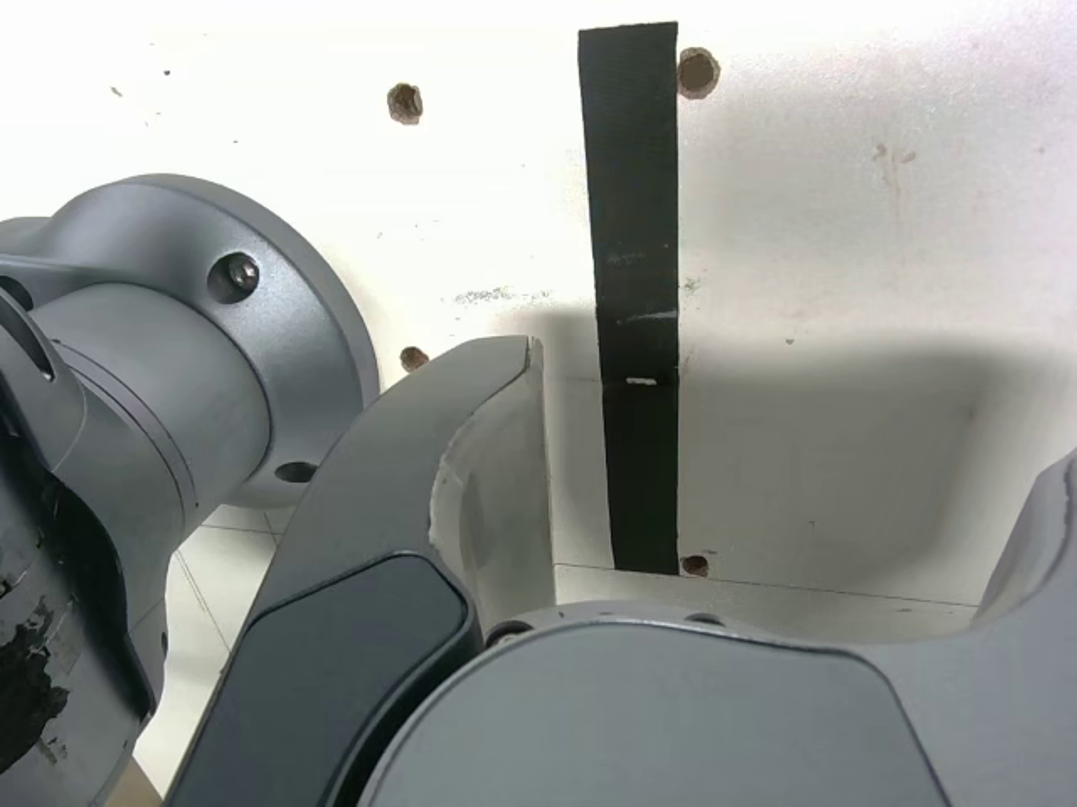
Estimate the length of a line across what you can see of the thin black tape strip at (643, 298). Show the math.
Real span ≈ 1.9 cm
Opposite edges: (596, 298), (677, 298)
Span in the image = 677 - 596 = 81 px
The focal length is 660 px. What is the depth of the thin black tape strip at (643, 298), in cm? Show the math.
Distance = focal length · real span / span in the image = 660 · 1.9 / 81 = 15.5 cm
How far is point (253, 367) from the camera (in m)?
0.170
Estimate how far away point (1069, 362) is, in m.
0.144
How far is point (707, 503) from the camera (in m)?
0.186
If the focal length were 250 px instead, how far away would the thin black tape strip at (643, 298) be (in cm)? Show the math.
Distance = focal length · real span / span in the image = 250 · 1.9 / 81 = 5.9 cm
